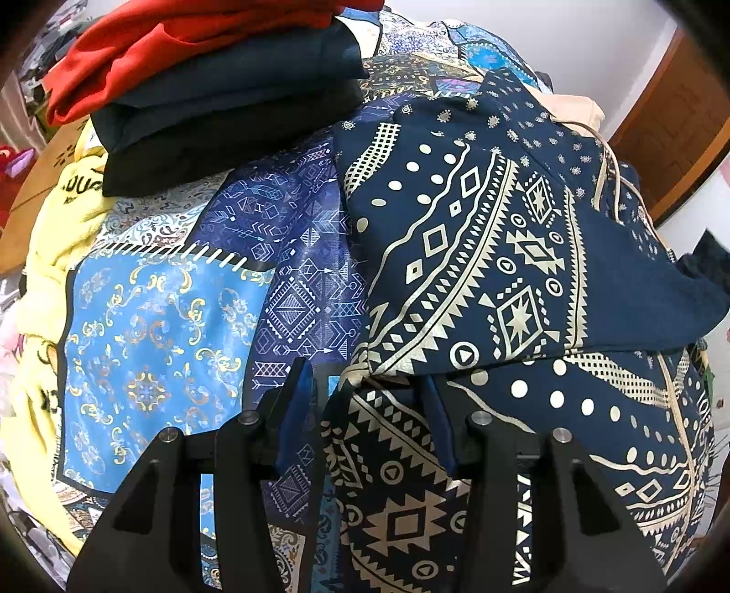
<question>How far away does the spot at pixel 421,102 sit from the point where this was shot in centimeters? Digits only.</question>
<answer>17.2</answer>
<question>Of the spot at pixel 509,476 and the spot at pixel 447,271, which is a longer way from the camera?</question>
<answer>spot at pixel 447,271</answer>
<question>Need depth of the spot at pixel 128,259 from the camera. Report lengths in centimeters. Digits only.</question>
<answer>15.2</answer>
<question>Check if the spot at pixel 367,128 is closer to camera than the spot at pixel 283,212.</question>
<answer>yes</answer>
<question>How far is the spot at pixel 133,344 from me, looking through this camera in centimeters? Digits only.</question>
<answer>13.7</answer>
